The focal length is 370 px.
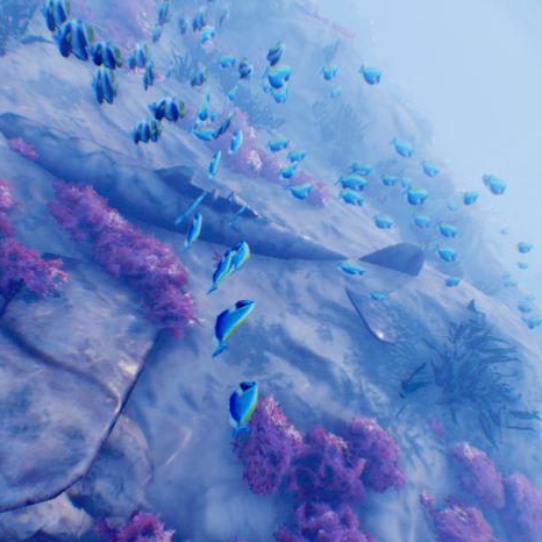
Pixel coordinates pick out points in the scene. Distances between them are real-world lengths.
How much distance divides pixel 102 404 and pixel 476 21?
355 feet

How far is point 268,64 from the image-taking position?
17.9m

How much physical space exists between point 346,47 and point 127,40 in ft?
36.2

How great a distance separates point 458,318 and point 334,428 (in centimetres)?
537

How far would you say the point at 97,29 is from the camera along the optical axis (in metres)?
11.3

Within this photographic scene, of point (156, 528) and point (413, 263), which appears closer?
point (156, 528)

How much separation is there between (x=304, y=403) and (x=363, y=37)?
1597 inches

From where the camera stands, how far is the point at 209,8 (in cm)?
1609

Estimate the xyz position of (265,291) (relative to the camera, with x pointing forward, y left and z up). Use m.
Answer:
(8.67, 0.12, -0.52)

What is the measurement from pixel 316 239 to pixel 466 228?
10.1 m

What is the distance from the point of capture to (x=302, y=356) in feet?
25.6

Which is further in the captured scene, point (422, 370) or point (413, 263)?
point (413, 263)

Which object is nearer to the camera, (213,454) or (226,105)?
(213,454)

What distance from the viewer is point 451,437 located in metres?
8.23

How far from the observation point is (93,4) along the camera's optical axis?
1206cm

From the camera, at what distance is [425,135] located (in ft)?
92.6

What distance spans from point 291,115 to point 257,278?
11.4 m

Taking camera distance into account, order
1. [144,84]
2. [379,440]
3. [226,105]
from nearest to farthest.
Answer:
[379,440]
[144,84]
[226,105]

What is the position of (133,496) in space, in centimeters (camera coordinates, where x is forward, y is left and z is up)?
(557, 219, -360)

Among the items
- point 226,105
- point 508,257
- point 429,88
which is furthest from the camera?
point 429,88

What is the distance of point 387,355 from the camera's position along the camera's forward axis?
8666mm

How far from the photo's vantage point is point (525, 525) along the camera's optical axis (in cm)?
753

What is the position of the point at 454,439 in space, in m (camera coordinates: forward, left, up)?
(8.25, -4.22, -3.89)
